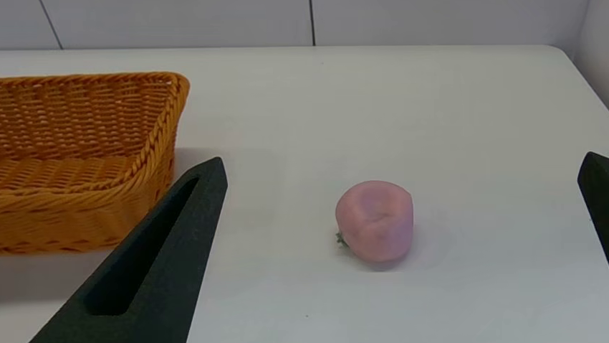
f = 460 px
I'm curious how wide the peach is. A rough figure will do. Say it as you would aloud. six centimetres
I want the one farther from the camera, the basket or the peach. the basket
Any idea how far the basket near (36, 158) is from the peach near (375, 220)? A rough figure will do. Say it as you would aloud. thirty-eight centimetres
